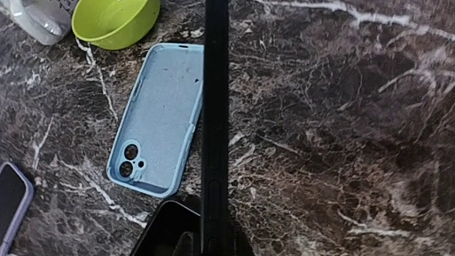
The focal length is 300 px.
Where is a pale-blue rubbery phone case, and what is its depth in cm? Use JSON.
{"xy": [161, 113], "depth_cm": 28.8}
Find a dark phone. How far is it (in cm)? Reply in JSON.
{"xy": [10, 195], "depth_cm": 30.2}
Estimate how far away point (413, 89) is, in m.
0.22
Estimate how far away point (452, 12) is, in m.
0.23
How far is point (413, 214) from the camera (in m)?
0.18
